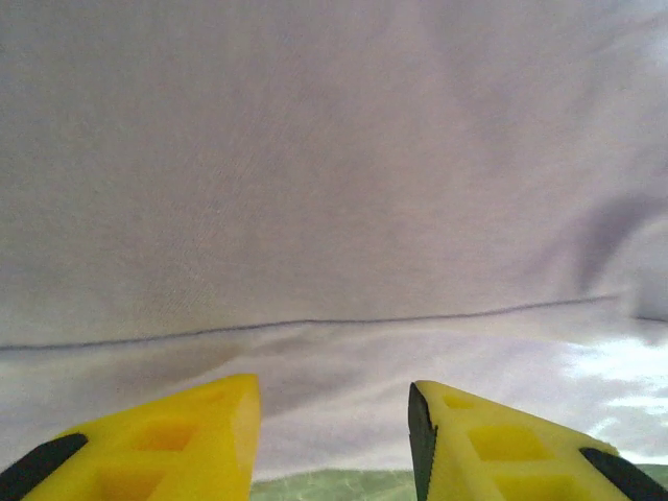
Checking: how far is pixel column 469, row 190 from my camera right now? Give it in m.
0.103 m
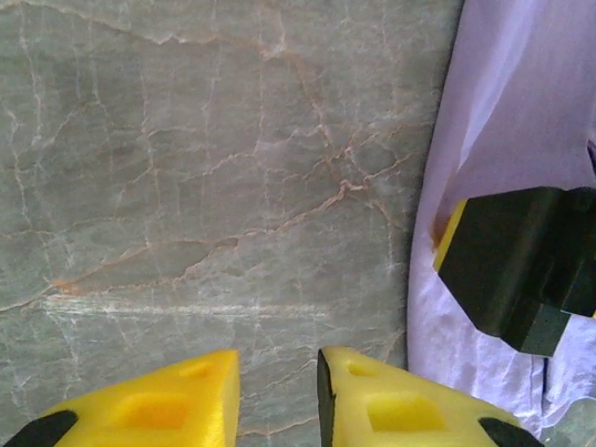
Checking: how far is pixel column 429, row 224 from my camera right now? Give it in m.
0.224 m
